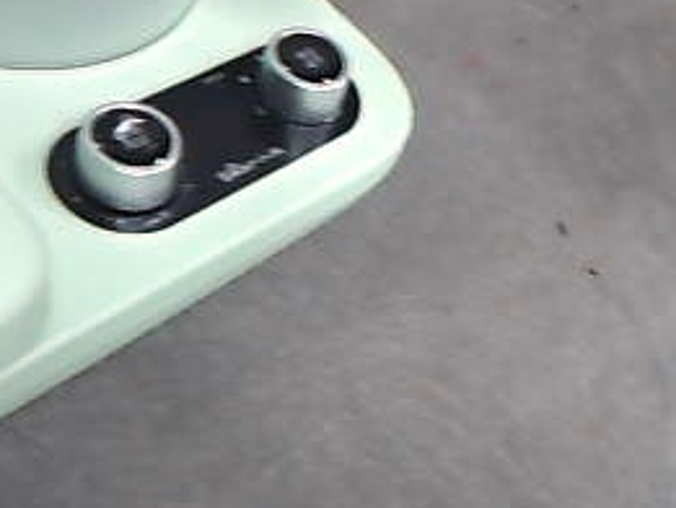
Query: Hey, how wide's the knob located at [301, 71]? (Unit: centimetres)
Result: 3.3 cm
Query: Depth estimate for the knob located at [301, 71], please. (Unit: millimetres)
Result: 447 mm
